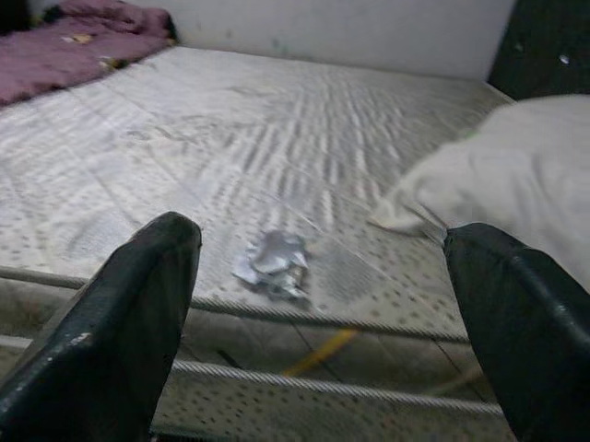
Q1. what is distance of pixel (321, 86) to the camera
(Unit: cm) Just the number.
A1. 117.9

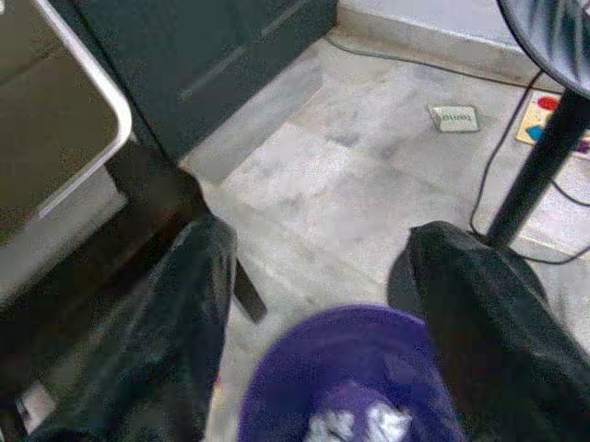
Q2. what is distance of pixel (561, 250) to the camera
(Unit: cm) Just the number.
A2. 74.1

